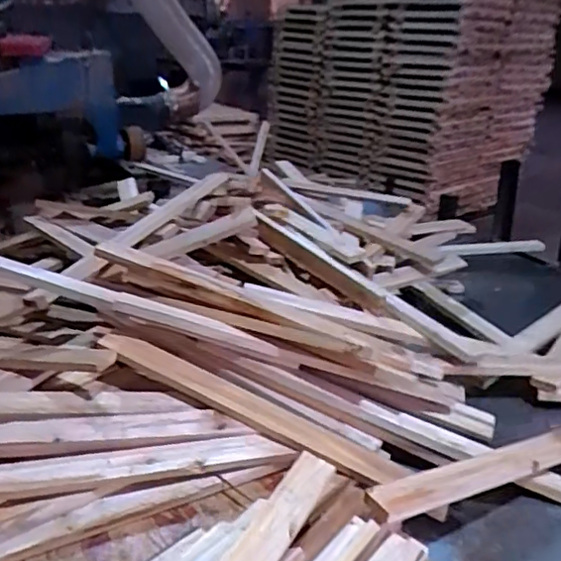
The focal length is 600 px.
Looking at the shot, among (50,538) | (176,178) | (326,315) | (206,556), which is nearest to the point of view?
(206,556)

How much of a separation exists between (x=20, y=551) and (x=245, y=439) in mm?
275

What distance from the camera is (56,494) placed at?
675 millimetres

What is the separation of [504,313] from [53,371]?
1001 mm

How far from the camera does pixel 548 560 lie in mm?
666

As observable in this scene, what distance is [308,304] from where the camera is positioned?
934 mm

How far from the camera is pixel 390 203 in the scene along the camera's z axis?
1479mm

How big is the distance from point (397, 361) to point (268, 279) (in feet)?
1.082

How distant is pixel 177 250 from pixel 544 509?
27.04 inches

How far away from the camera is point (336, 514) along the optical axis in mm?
674

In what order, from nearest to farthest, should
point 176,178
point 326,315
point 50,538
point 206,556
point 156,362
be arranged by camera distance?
point 206,556
point 50,538
point 156,362
point 326,315
point 176,178

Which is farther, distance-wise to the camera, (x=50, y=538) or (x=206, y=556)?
(x=50, y=538)

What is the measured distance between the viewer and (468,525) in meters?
0.707

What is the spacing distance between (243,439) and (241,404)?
0.047m

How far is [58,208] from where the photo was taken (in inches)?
49.79

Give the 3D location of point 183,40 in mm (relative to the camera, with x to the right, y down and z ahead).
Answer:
(-345, -858, 2141)

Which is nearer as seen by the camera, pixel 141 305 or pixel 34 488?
pixel 34 488

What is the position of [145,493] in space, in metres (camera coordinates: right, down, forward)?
(-0.158, 0.249, 0.702)

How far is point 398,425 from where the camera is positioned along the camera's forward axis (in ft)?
2.640

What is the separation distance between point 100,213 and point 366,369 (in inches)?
26.51

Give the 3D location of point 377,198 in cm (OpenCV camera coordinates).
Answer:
(23.7, -20.0, 146.8)

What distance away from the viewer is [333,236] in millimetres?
1212
